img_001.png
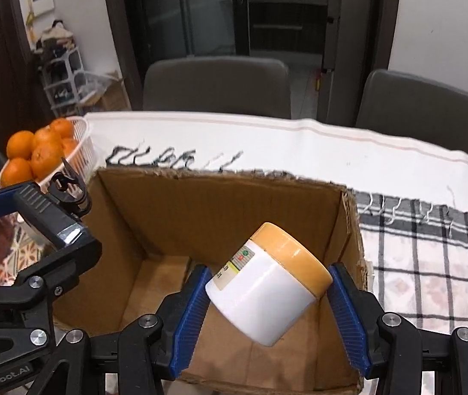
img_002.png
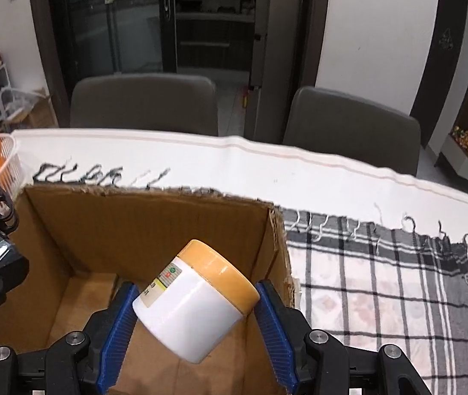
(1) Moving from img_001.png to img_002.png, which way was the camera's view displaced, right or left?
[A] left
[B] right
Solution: [B] right
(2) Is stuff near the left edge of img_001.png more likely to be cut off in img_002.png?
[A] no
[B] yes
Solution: [B] yes
